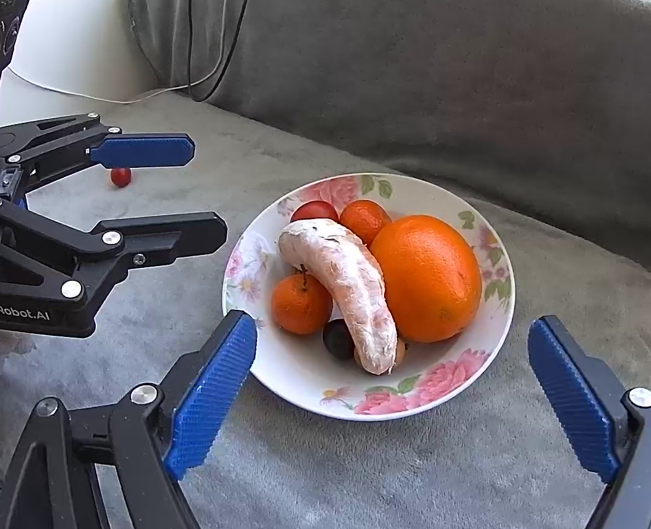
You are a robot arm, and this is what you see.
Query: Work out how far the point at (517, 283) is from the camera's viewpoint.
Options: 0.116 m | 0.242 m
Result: 0.242 m
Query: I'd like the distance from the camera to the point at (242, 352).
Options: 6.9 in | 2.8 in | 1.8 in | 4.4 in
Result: 4.4 in
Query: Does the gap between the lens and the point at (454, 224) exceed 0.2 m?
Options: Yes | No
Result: Yes
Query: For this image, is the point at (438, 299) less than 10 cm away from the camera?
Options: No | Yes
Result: No
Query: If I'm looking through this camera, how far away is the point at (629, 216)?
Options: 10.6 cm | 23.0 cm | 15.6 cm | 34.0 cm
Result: 23.0 cm
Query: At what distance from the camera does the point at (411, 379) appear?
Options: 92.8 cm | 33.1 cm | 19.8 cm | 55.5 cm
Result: 19.8 cm
